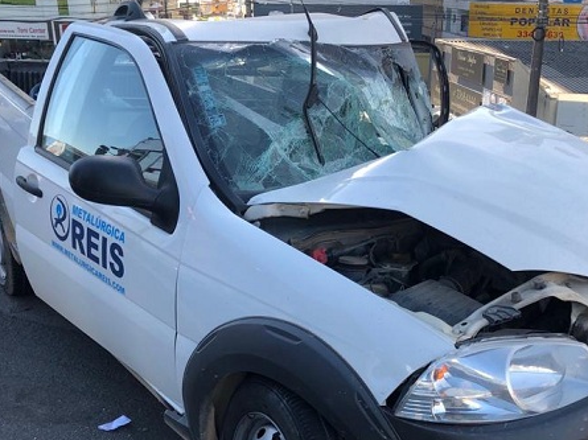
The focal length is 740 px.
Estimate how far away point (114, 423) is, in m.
3.705
